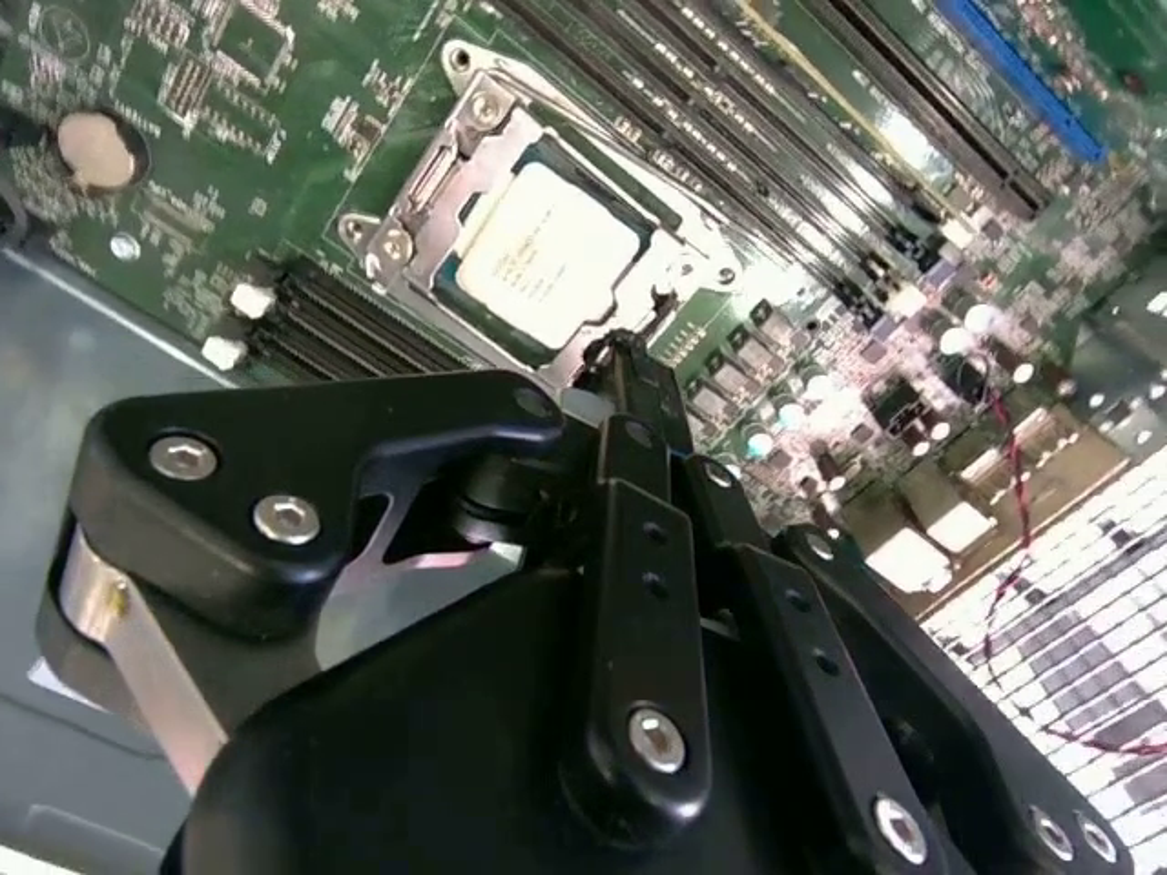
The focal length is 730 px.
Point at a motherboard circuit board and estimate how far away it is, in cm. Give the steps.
Pixel: (857, 210)
Opposite edges: (68, 263), (1138, 263)
Size in pixels = 1138 - 68 = 1070 px
True size ≈ 32.2 cm
Depth = focal length · true size / size in pixels = 730 · 32.2 / 1070 = 22.0 cm
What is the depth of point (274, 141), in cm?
19.9
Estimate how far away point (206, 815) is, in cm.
5.3
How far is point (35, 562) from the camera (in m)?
0.151
